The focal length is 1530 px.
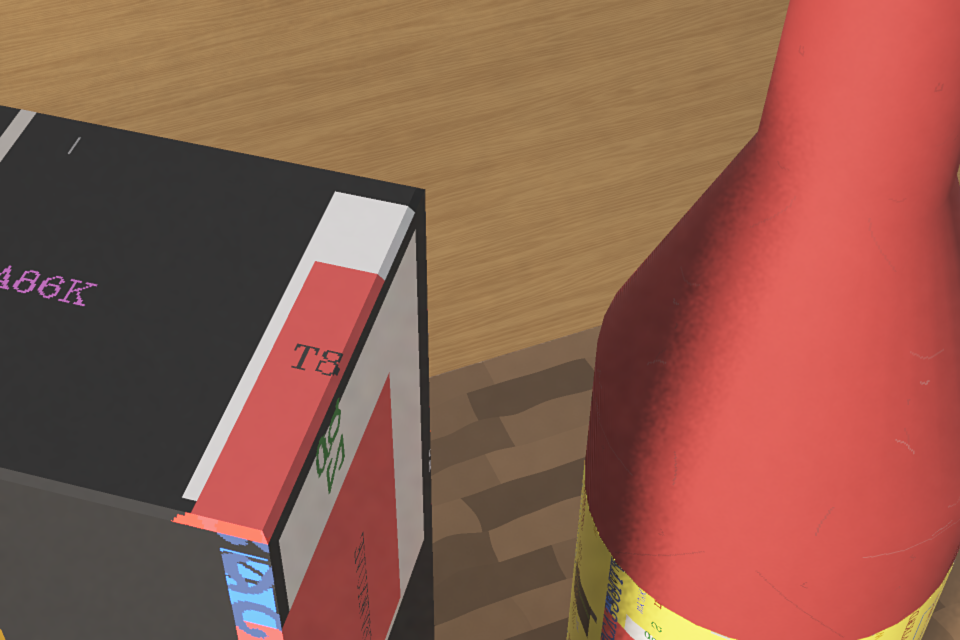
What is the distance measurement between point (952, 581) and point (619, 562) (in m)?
0.21

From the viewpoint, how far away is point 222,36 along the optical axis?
2191mm

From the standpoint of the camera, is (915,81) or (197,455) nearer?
(197,455)

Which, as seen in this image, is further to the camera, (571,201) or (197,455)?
(571,201)

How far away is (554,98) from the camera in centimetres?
210.5

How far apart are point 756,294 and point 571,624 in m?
0.13

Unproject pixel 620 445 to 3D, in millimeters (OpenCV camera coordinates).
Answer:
(25, 23, 275)

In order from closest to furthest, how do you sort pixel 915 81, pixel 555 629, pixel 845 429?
1. pixel 915 81
2. pixel 845 429
3. pixel 555 629

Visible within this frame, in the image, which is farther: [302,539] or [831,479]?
[831,479]

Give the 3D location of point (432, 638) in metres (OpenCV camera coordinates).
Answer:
(-0.008, 0.051, 0.247)

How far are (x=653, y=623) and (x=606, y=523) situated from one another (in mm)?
22

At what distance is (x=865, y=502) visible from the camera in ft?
0.84

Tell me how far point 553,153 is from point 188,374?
74.45 inches

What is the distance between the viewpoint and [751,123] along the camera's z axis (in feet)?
6.80

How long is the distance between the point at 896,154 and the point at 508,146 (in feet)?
5.99

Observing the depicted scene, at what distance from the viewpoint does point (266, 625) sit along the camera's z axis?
15.4 centimetres

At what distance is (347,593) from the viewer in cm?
18.0

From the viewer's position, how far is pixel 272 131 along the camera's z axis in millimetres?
2052

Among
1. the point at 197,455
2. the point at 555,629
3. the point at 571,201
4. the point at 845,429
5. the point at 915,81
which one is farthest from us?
the point at 571,201

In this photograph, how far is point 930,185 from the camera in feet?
0.76

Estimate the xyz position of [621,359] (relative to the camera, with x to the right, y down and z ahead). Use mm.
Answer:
(25, 7, 274)

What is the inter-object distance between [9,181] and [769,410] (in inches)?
5.13

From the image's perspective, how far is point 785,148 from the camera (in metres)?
0.23
